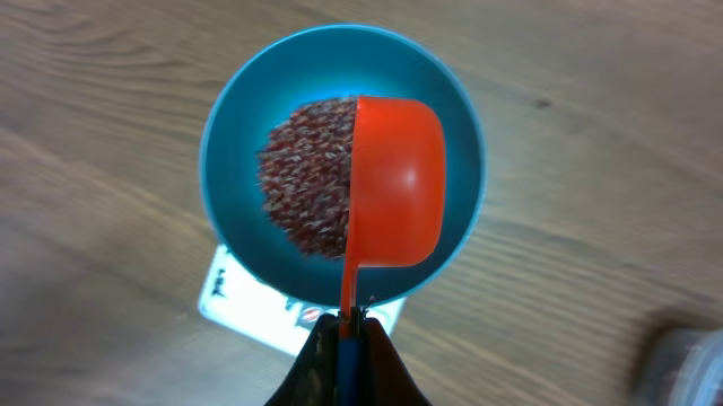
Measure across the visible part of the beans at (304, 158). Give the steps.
True size ≈ 10.9 cm
Opposite edges: (298, 251), (309, 103)
Apparent size = √((309 - 298)² + (251 - 103)²) = 148 px
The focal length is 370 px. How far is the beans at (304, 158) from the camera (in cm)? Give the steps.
Distance from the camera = focal length × true size / apparent size = 370 × 10.9 / 148 = 27.2 cm
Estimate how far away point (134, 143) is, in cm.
32.4
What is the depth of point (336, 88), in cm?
26.7
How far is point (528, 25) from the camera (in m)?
0.315
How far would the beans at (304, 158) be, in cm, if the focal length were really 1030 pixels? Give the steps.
Distance from the camera = focal length × true size / apparent size = 1030 × 10.9 / 148 = 75.9 cm
